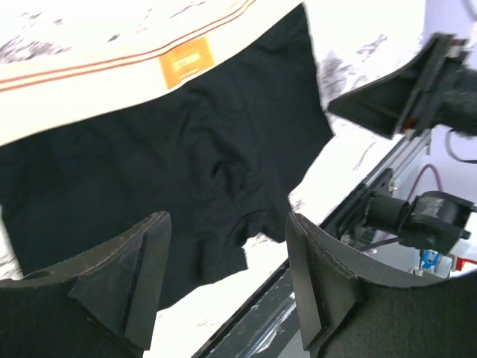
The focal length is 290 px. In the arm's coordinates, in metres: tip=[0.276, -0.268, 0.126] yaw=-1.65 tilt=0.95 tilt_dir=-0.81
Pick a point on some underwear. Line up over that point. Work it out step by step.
Underwear: pixel (214, 153)
Going straight down, the gripper lands at: (140, 185)
Offset right in the picture: about 0.070 m
Offset up in the picture: about 0.019 m
Picture right, in the arm's axes = (cos(yaw), sin(yaw)) = (cos(-1.65), sin(-1.65)) = (-0.079, -0.997)
Picture up, in the arm's axes = (-sin(yaw), cos(yaw)) = (0.997, -0.079)
Move = offset right * picture right + offset up * picture up = 0.070 * (-0.079, -0.997) + 0.019 * (0.997, -0.079) = (0.013, -0.071) m
New position = tip + move = (0.276, -0.268) + (0.013, -0.071) = (0.289, -0.339) m
Distance to move = sqrt(0.013^2 + (-0.071)^2) = 0.072 m
Lined up before the move (within 0.02 m)? 0.072 >= 0.02, so no
